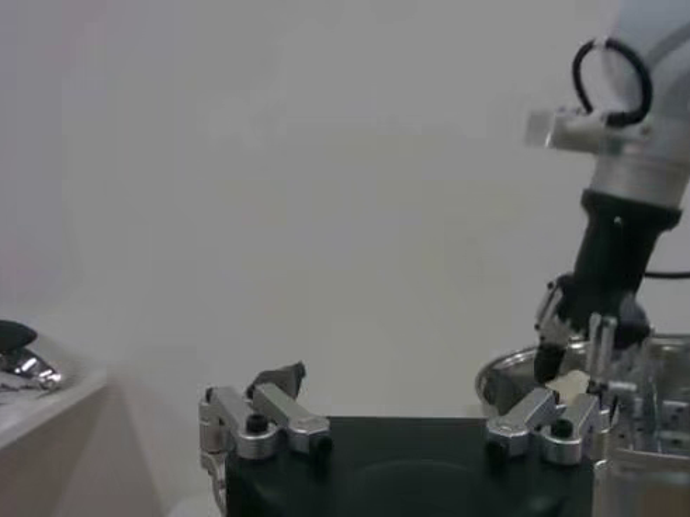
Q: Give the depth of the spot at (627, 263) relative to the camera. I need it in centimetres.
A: 32.3 cm
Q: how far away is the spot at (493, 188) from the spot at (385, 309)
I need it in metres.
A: 0.238 m
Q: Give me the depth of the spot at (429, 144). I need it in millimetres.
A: 651 mm
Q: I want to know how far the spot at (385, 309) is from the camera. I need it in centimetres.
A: 68.9 cm
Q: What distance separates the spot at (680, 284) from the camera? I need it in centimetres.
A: 67.6 cm
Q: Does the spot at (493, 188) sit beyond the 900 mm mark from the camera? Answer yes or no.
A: No
